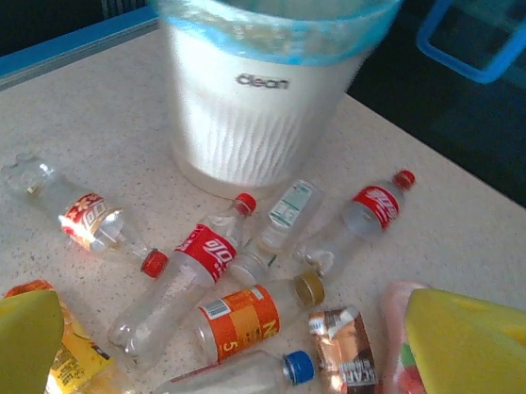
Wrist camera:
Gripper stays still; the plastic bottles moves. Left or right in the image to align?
right

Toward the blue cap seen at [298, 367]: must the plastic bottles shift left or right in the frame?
right

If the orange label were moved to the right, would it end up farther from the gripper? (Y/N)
Y

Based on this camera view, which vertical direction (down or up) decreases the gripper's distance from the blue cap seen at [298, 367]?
down

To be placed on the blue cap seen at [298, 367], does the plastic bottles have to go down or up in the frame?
down

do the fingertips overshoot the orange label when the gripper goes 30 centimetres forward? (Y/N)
Y

